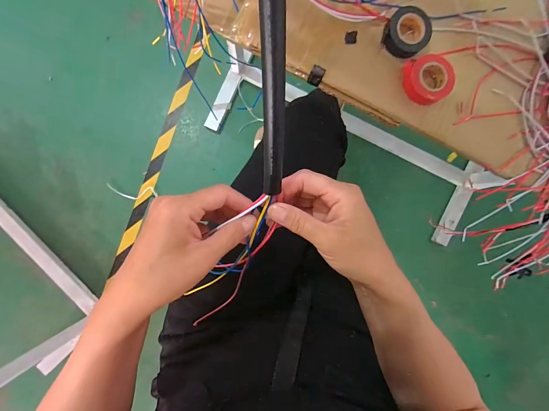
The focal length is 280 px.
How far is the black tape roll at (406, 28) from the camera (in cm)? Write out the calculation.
Endpoints: (406, 5), (406, 58)
True size ≈ 6.7 cm
Size in pixels = 58 - 5 = 53 px
Distance = focal length × true size / size in pixels = 280 × 6.7 / 53 = 35.4 cm
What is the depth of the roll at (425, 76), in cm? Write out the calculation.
Endpoints: (402, 79), (455, 79)
True size ≈ 6.9 cm
Size in pixels = 455 - 402 = 53 px
Distance = focal length × true size / size in pixels = 280 × 6.9 / 53 = 36.5 cm
